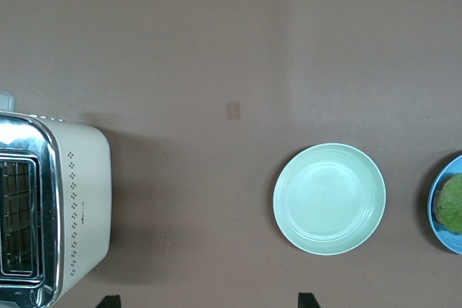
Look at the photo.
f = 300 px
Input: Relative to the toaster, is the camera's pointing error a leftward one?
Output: no
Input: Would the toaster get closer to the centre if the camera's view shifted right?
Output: no
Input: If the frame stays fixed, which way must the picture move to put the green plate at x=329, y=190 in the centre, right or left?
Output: left
